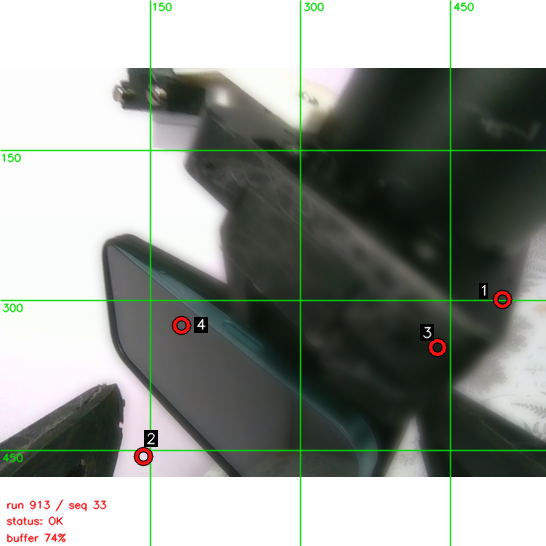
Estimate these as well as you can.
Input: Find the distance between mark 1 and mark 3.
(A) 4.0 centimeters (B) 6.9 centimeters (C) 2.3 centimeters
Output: (C)
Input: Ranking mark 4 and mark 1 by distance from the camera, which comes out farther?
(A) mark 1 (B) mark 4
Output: (B)
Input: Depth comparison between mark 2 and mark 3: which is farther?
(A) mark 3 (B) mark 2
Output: (B)
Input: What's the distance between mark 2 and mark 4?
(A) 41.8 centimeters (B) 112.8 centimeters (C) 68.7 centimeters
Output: (A)
